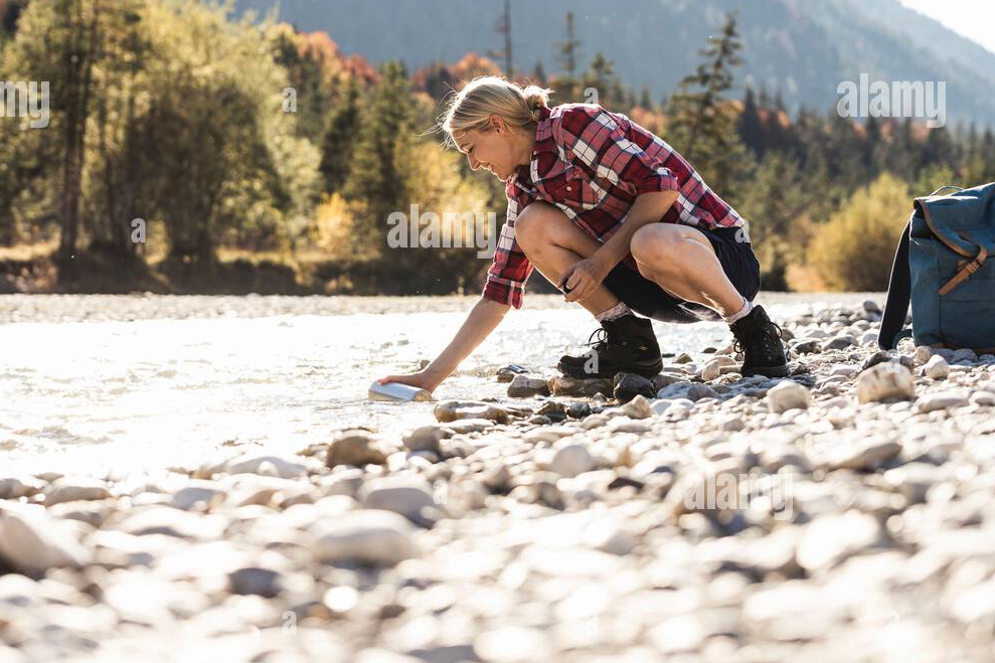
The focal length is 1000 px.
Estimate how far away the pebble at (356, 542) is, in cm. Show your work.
Opposite edges: (311, 534), (416, 541)
Physical span ≈ 22.4 cm
Span in the image = √((416 - 311)² + (541 - 534)²) = 105 px
Depth = focal length × physical span / span in the image = 1000 × 22.4 / 105 = 213.3 cm
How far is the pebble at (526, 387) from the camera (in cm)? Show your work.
Opposite edges: (507, 388), (550, 388)
Physical span ≈ 20.4 cm
Span in the image = 550 - 507 = 43 px
Depth = focal length × physical span / span in the image = 1000 × 20.4 / 43 = 474.4 cm
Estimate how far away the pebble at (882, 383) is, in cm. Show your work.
Opposite edges: (856, 384), (914, 384)
Physical span ≈ 19.7 cm
Span in the image = 914 - 856 = 58 px
Depth = focal length × physical span / span in the image = 1000 × 19.7 / 58 = 339.7 cm
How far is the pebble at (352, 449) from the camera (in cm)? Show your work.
Opposite edges: (325, 455), (388, 454)
Physical span ≈ 19.7 cm
Span in the image = √((388 - 325)² + (455 - 454)²) = 63 px
Depth = focal length × physical span / span in the image = 1000 × 19.7 / 63 = 312.7 cm
